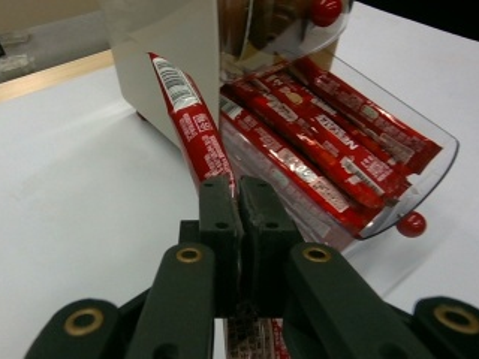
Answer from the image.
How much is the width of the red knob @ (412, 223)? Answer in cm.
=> 1.6 cm
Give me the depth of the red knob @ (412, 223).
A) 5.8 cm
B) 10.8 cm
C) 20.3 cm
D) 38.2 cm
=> C) 20.3 cm
